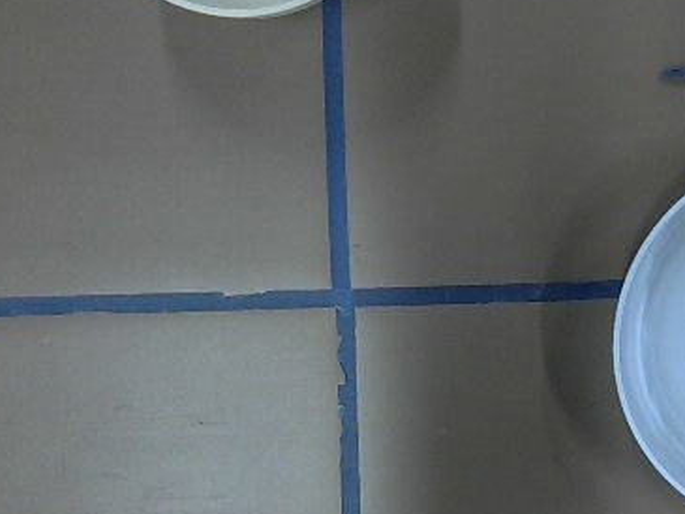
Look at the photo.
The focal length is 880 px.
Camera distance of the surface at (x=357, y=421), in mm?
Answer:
Approx. 468mm.
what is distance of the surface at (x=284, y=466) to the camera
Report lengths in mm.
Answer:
Approx. 472mm.
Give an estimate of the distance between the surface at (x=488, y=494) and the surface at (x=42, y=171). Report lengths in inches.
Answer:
Approx. 11.4in.
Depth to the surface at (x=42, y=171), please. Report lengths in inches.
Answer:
Approx. 18.6in.
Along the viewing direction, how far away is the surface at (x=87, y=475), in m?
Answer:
Approx. 0.482m.
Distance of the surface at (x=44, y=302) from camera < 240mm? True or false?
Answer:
False.
